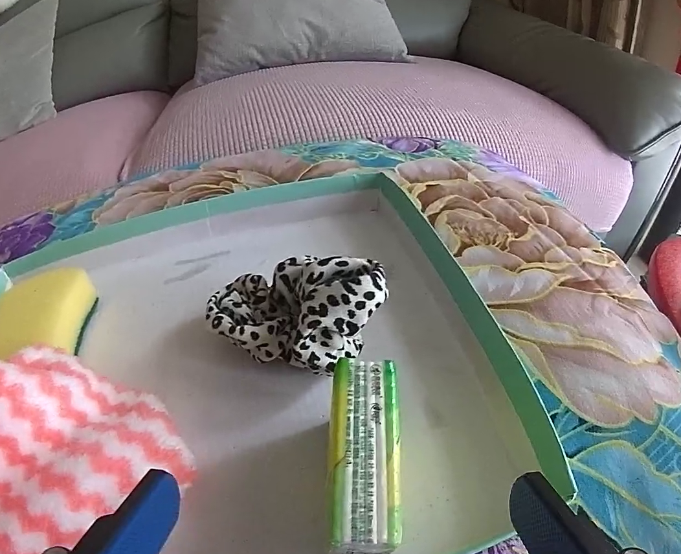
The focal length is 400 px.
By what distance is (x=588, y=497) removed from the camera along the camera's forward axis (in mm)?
130

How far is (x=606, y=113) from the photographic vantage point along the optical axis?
568 millimetres

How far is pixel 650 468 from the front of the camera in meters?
0.130

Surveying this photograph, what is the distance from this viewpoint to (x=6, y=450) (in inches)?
4.08

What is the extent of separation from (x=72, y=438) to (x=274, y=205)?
190mm

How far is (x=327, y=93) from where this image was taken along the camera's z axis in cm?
52.8

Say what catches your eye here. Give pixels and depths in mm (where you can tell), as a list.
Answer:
- pink-and-white zigzag cloth [35,450]: 112 mm
- yellow sponge [39,313]: 178 mm
- green tissue pack [367,455]: 110 mm
- floral cover [593,340]: 184 mm
- leopard-print scrunchie [298,313]
- green-rimmed white tray [470,297]: 192 mm

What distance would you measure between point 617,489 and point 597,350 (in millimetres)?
75

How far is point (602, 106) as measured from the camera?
22.66 inches

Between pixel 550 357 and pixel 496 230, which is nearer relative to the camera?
pixel 550 357

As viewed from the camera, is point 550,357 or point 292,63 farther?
point 292,63

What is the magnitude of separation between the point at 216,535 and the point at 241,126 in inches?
17.67

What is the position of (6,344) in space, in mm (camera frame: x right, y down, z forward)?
(-187, 26, 163)

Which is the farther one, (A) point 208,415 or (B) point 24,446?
(A) point 208,415

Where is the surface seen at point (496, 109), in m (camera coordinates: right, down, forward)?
(0.230, -0.262, 0.534)

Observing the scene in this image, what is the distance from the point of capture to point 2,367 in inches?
4.78

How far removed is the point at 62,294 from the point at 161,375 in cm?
8.1

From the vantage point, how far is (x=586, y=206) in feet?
1.861
